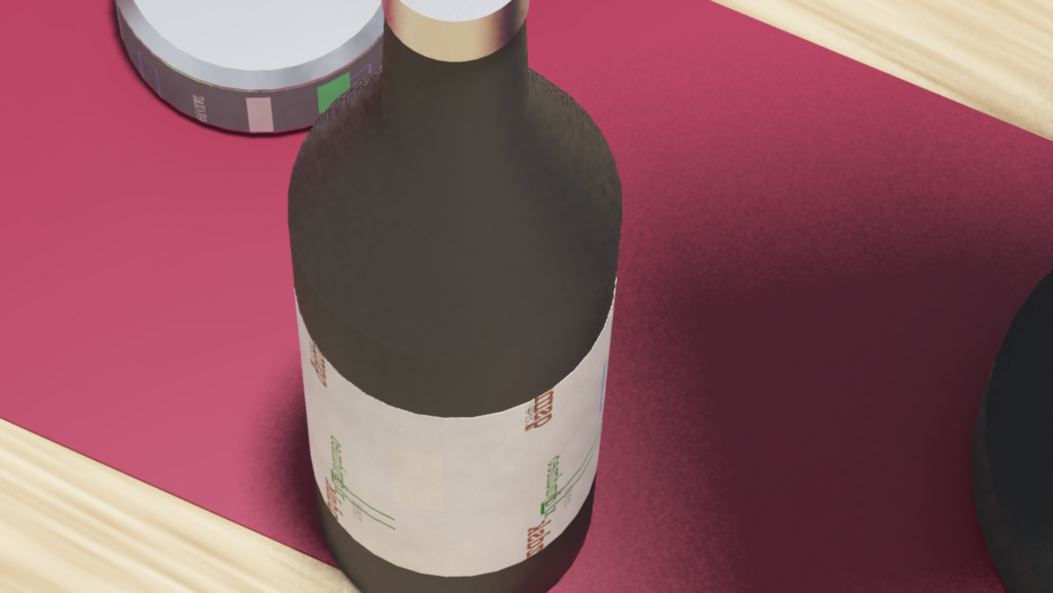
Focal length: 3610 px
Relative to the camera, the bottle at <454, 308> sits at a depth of 79 cm.
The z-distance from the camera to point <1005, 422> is 96 cm.
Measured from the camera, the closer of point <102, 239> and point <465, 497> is point <465, 497>.
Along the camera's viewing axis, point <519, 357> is 81 cm out.
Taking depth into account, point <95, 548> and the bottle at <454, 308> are 22 cm apart.
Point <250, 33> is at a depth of 100 cm.
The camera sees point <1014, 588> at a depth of 97 cm.
